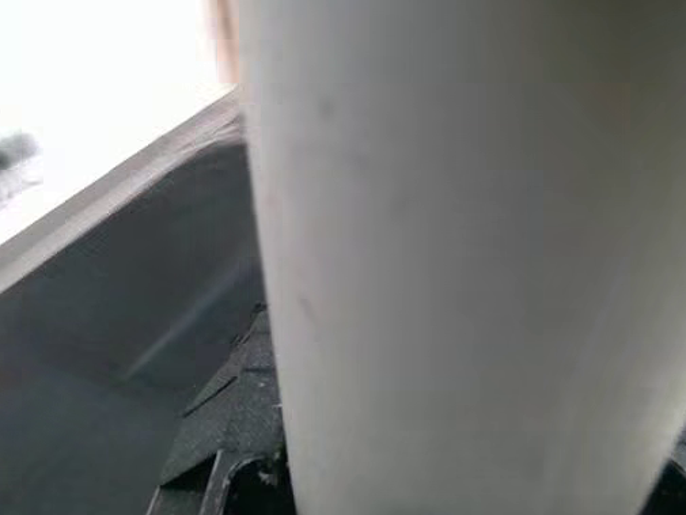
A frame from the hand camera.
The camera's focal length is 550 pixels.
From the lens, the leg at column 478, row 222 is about 4.4 cm away.
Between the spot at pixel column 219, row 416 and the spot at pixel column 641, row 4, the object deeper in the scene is the spot at pixel column 219, row 416.
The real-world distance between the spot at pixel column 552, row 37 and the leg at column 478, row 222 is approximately 1.5 cm.
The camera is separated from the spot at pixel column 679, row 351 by 5.1 cm.
